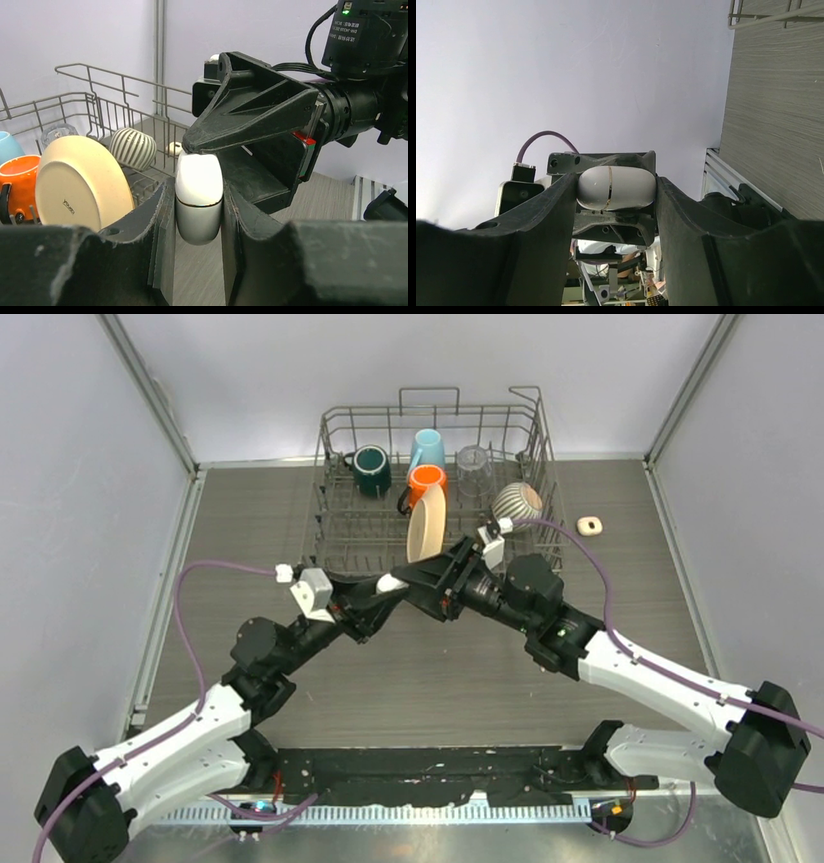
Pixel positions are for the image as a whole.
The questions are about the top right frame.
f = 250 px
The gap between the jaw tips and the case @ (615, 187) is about 1.9 cm.
